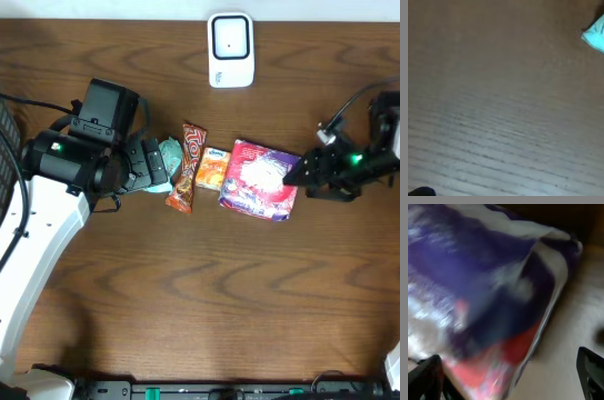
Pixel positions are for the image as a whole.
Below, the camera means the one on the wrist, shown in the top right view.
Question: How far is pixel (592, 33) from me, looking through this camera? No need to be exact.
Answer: 0.24 m

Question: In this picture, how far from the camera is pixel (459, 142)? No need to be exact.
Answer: 0.28 m

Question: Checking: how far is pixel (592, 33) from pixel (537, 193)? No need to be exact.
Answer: 0.12 m

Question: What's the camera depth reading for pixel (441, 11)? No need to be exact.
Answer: 0.27 m

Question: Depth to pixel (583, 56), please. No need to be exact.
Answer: 0.26 m

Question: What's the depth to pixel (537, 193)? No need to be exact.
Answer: 0.28 m

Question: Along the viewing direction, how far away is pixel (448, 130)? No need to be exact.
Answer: 0.28 m

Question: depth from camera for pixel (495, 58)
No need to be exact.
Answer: 0.27 m

